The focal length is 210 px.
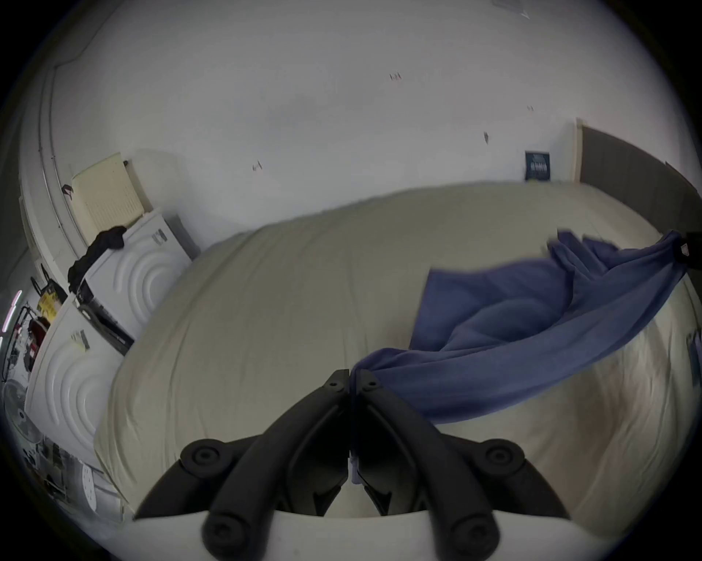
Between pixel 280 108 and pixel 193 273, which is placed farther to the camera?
pixel 193 273

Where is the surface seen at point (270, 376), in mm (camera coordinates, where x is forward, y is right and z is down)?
(284, -124, 146)

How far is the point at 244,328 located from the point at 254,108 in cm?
84.2

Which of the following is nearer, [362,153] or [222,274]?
[222,274]

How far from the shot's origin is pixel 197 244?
104.1cm

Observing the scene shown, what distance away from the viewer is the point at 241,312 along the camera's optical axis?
42.2 centimetres

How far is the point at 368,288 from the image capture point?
1.209 feet

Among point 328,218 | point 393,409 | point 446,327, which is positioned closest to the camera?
point 393,409

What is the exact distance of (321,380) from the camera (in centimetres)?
26.0

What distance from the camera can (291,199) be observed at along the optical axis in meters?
0.86

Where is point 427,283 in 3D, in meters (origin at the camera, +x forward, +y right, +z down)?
(0.328, 0.126, 0.004)

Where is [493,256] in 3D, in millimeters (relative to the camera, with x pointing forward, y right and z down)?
(333, 268, -46)

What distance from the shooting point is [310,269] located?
0.47 metres

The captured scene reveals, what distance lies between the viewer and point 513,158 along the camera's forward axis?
0.64 m

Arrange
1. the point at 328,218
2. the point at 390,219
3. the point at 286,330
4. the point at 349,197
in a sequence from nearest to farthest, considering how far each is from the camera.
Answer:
the point at 286,330 → the point at 390,219 → the point at 328,218 → the point at 349,197

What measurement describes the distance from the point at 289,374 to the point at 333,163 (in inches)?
30.69

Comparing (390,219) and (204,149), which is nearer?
(390,219)

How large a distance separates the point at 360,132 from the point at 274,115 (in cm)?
35.5

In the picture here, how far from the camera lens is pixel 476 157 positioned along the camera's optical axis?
67.9cm

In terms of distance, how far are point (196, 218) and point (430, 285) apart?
1224 millimetres

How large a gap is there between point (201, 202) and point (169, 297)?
550 mm

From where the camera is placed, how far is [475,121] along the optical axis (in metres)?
0.57

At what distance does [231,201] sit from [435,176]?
3.105 feet
